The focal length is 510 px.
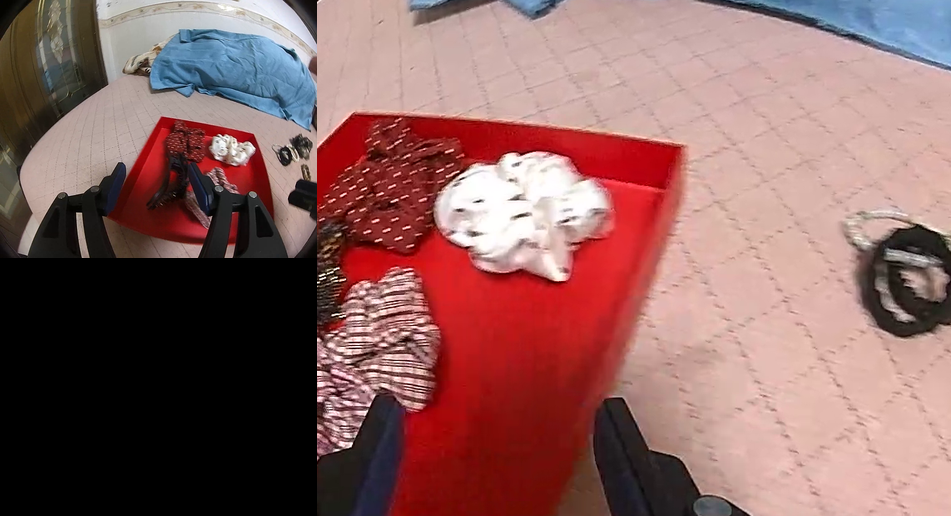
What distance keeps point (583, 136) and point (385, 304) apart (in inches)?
5.48

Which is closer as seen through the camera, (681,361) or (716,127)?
(681,361)

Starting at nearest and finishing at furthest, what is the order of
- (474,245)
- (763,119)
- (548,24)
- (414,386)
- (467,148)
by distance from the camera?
(414,386) → (474,245) → (467,148) → (763,119) → (548,24)

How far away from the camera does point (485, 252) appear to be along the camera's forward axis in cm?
21.9

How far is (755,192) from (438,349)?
0.19 metres

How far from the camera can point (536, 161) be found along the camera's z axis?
0.26m

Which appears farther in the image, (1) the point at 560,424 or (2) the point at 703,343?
(2) the point at 703,343

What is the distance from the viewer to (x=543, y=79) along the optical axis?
0.38 meters

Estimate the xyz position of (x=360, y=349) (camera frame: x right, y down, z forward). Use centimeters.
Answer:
(-11.6, 3.9, 19.4)

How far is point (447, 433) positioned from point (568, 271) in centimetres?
9.1

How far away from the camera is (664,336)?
0.23 metres

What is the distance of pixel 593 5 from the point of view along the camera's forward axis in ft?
1.53

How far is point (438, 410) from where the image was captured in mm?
203

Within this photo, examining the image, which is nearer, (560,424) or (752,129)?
(560,424)

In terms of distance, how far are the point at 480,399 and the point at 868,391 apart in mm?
174

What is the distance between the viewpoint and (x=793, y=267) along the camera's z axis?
252 mm

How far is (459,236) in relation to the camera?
0.25 metres

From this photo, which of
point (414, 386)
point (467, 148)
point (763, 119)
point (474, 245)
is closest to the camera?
point (414, 386)

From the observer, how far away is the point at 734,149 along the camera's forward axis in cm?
30.9

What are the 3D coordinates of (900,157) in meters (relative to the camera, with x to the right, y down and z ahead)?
(0.179, -0.064, 0.299)

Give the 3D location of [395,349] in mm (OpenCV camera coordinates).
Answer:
(-97, 38, 192)

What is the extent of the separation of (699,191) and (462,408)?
0.17 metres

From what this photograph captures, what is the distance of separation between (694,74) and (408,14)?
1.181 ft
